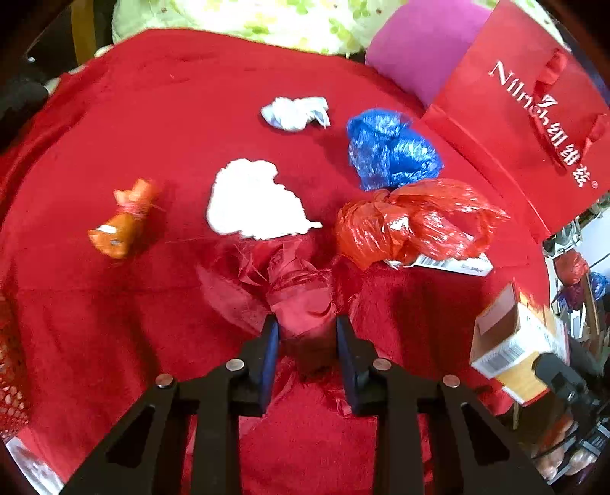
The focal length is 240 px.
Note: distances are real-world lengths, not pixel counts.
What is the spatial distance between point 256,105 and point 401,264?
0.262m

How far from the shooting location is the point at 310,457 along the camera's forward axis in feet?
0.390

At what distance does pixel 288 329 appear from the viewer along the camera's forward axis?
0.112 m

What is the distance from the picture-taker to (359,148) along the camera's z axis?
190mm

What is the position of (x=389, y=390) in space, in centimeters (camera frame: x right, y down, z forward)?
(2.7, 4.1, 6.4)

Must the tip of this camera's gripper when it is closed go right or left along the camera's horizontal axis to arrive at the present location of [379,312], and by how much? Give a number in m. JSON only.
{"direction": "right", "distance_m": 0.057}

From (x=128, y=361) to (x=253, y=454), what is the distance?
4.29 inches

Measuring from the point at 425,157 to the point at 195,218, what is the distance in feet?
0.682

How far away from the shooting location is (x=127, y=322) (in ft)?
0.430

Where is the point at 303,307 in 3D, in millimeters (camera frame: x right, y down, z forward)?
(-1, 23, 117)

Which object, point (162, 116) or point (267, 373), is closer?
point (267, 373)

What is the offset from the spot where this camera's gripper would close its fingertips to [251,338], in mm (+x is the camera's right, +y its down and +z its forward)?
(-35, 16, 16)

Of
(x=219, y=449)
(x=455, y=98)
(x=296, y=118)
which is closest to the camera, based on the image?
(x=219, y=449)

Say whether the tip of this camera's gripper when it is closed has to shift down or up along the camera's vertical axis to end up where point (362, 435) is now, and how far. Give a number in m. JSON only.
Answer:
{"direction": "down", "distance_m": 0.088}

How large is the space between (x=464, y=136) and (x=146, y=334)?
488 millimetres

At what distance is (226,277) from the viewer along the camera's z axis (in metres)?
0.146

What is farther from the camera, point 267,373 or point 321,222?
point 321,222

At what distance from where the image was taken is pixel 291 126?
0.221 metres

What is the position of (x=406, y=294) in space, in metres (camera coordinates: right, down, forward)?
(0.083, 0.027, 0.178)

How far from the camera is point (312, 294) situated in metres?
0.121

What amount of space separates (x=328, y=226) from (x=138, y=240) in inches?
6.27

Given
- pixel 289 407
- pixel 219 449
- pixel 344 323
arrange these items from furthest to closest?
pixel 289 407 → pixel 344 323 → pixel 219 449

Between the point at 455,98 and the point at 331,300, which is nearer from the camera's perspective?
the point at 331,300

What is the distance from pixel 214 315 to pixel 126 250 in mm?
91

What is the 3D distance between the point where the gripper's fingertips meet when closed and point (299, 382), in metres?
0.046

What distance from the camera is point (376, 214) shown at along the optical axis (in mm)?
132

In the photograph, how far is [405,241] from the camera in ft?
0.439
